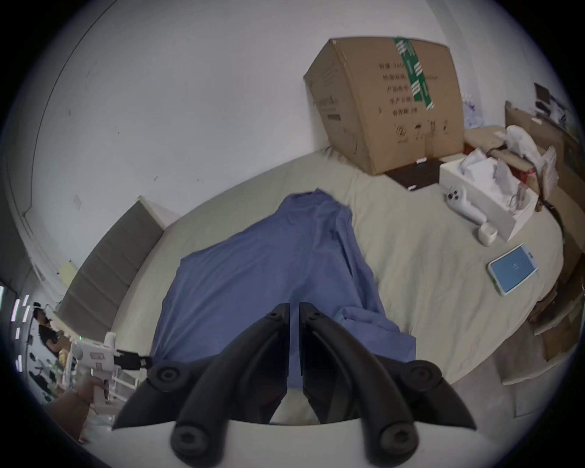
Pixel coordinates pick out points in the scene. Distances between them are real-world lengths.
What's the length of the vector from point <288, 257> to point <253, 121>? Around 92.6cm.
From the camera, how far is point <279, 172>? Point <279, 172> sits about 95.4cm away.
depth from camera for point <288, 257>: Roughly 42.3cm from the viewpoint.
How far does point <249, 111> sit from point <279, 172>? Somewhere around 44.5cm.
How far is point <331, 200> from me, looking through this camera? I'd estimate 52.3cm.
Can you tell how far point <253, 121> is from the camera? It's roughly 91.0cm from the lens.
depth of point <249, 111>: Looks like 86.8cm.
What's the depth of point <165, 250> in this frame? Roughly 85.9cm from the viewpoint.
